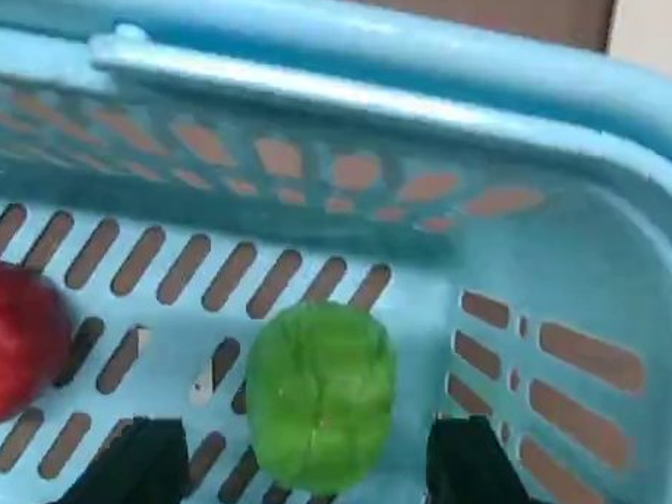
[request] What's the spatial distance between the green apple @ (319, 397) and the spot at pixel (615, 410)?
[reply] approximately 4.0 inches
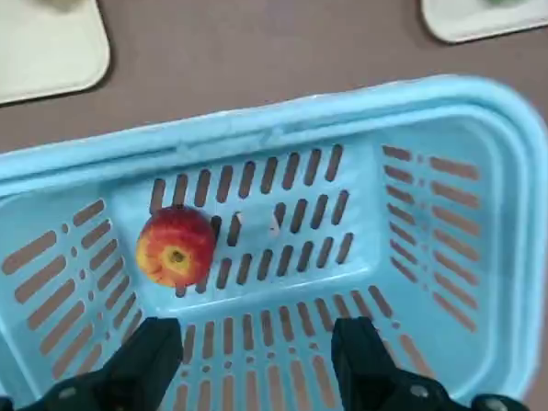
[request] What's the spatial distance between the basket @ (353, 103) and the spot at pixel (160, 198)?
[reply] approximately 9.4 inches
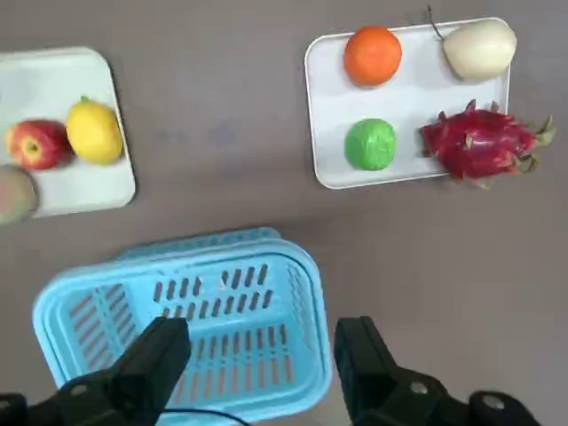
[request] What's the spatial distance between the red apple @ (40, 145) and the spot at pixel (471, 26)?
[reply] approximately 23.0 inches
